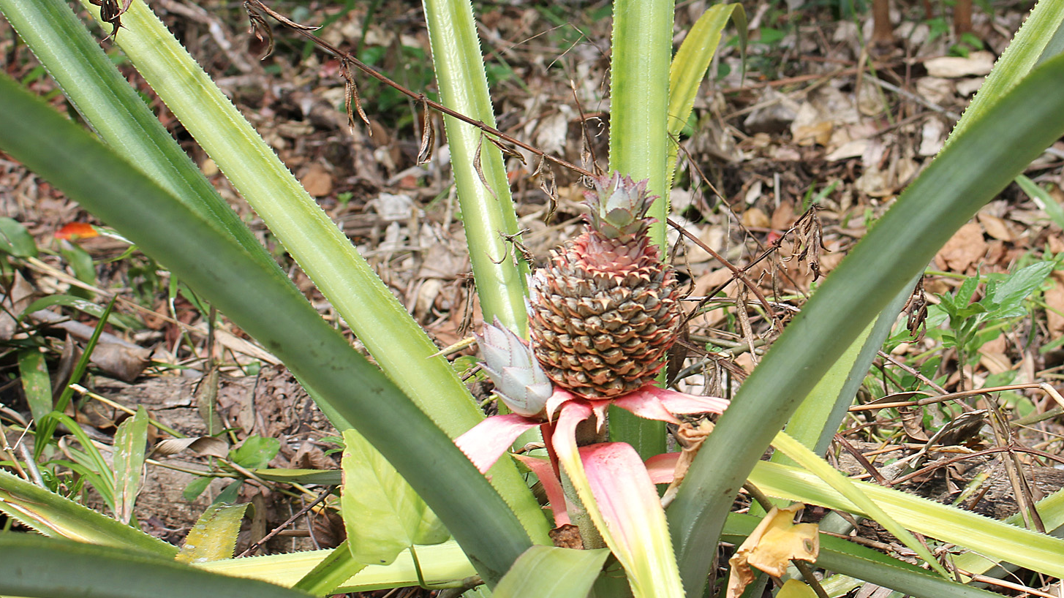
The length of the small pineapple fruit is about 137 mm.
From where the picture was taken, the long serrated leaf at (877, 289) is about 509 mm away.
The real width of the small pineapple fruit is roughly 90 mm.
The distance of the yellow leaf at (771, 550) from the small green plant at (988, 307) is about 350 mm.
